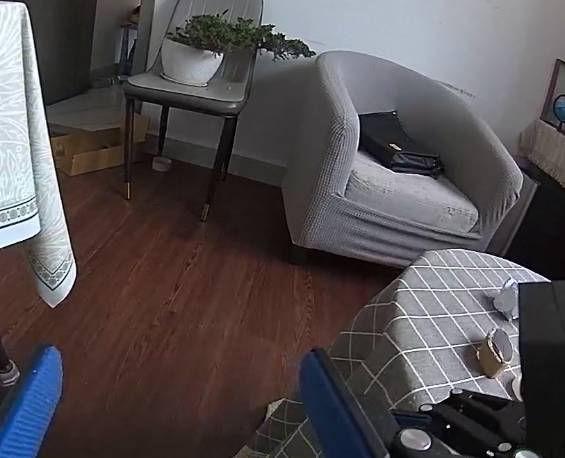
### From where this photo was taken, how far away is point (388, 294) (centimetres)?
About 44.4 cm.

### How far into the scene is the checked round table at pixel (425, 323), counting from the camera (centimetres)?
About 39.3 cm.

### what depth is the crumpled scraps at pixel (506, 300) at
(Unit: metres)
About 0.448 m.

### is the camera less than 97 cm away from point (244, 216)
No.

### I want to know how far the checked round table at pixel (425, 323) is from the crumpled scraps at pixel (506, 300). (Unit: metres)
About 0.138 m.

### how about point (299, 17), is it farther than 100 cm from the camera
Yes.

